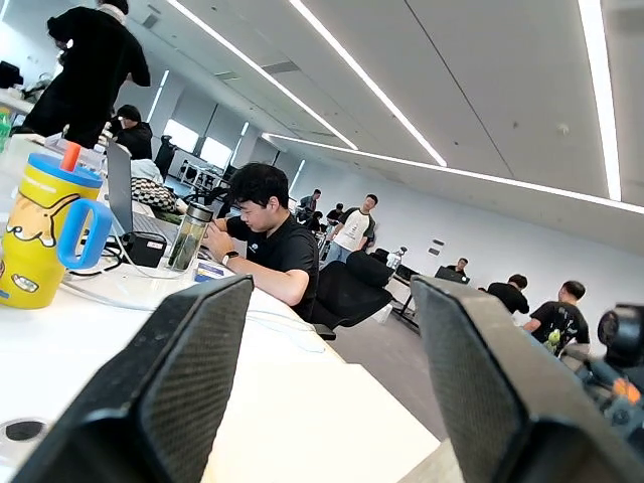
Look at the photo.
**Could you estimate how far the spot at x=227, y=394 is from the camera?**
The spot at x=227, y=394 sits about 8.3cm away.

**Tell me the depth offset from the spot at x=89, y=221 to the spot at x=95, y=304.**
Close to 8.2cm.

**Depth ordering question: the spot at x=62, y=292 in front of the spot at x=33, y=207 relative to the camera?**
no

